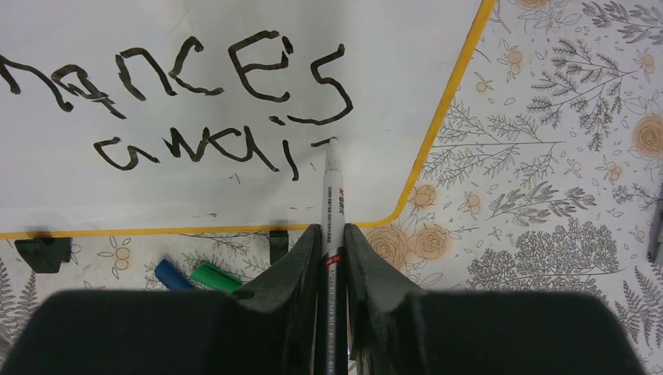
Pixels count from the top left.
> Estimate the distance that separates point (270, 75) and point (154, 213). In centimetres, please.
11.5
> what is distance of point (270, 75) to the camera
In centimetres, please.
15.2
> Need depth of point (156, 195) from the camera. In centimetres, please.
19.2
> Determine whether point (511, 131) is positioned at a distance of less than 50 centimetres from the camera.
yes
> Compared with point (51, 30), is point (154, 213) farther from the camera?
yes
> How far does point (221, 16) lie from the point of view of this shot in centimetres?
13.0
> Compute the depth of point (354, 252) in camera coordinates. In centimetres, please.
10.8
